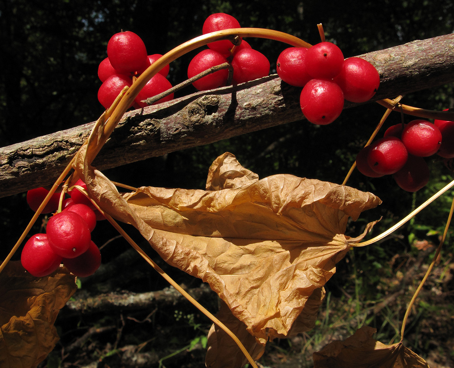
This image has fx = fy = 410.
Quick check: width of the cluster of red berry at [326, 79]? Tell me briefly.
Around 0.025 m across.
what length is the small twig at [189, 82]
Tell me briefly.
I'd put the small twig at [189, 82] at 0.026 m.
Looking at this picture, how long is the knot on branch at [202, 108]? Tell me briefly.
I'd put the knot on branch at [202, 108] at 0.010 m.
